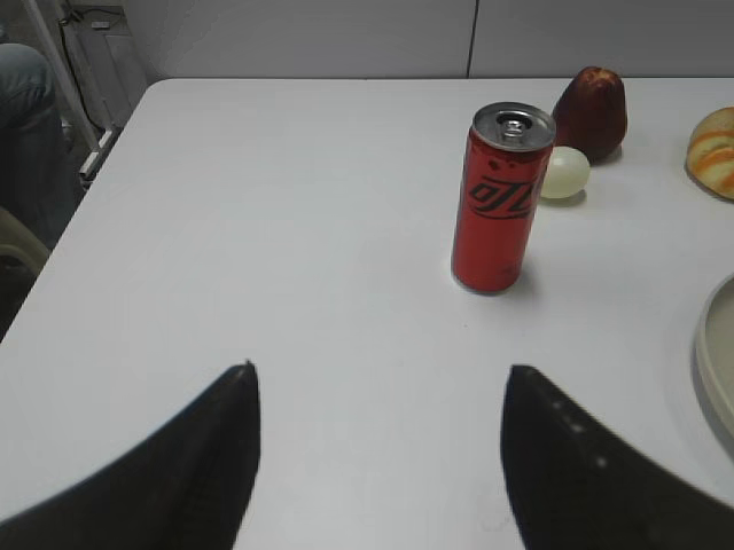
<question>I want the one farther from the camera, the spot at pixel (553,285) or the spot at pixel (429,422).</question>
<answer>the spot at pixel (553,285)</answer>
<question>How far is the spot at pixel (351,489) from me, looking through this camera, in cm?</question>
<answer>around 34.4 centimetres</answer>
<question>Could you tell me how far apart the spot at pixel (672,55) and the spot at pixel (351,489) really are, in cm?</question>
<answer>around 61.3 centimetres</answer>
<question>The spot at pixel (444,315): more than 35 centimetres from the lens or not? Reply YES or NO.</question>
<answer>YES</answer>
